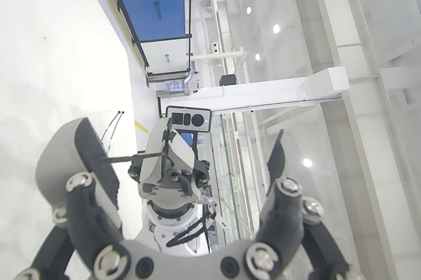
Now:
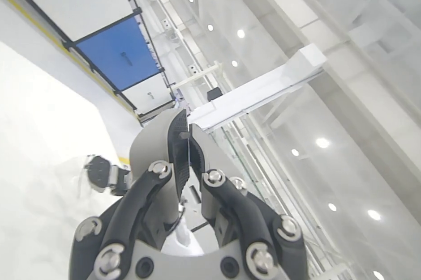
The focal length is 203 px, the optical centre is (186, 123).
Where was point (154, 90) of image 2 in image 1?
[172, 54]
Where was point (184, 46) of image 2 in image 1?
[215, 19]
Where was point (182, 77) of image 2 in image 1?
[201, 51]
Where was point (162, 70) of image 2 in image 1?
[189, 36]
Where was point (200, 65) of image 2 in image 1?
[224, 46]
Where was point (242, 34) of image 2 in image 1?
[278, 29]
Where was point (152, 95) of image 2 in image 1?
[168, 58]
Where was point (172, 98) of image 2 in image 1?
[186, 69]
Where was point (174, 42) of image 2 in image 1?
[207, 11]
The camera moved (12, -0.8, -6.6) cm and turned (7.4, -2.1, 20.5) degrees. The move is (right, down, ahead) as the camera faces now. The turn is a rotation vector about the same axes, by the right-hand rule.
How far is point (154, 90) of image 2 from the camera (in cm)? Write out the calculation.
Match in image 1: (172, 54)
Lens distortion: small
Without the rotation = (172, 54) rotated by (-7.4, 2.1, -20.5) degrees = (162, 89)
Parallax in x = 162 - 154 = 8 px, too small to triangulate
Estimated depth: about 392.3 cm
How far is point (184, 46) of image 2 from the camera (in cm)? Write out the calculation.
Match in image 1: (215, 19)
Lens distortion: small
Without the rotation = (215, 19) rotated by (-7.4, 2.1, -20.5) degrees = (189, 45)
Parallax in x = 189 - 184 = 5 px, too small to triangulate
Estimated depth: about 555.6 cm
